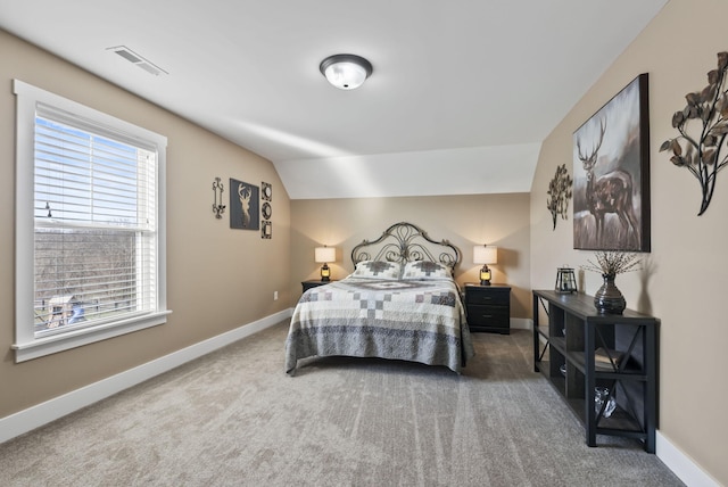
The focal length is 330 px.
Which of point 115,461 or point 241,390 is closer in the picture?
point 115,461

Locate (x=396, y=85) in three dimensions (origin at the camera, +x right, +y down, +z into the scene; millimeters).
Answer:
(260, -1264, 2668)

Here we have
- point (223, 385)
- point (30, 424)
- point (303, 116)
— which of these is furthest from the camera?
point (303, 116)

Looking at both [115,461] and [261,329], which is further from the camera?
[261,329]

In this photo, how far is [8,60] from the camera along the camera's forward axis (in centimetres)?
202

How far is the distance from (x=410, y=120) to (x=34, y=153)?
2975 millimetres

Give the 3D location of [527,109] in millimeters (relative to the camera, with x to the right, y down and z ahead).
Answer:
(1546, -1266, 3150)

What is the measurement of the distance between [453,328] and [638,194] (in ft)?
5.40

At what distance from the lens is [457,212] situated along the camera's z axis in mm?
5035

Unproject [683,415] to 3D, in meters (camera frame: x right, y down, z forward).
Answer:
(1.57, 0.85, 1.63)

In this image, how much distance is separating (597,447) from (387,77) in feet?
9.10

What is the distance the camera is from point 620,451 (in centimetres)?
187

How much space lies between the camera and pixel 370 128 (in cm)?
364

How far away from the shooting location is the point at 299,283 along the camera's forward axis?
18.4ft

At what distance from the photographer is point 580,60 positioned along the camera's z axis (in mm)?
2291

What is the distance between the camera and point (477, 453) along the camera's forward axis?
1860 mm

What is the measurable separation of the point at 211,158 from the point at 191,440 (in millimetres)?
2859

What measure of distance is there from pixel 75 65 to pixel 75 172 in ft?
2.48

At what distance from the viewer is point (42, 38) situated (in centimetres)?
204

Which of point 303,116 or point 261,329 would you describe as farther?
point 261,329

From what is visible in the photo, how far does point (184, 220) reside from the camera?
3373mm

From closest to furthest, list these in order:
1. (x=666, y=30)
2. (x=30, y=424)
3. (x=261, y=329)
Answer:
(x=666, y=30)
(x=30, y=424)
(x=261, y=329)

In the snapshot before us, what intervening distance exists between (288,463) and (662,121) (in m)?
2.73
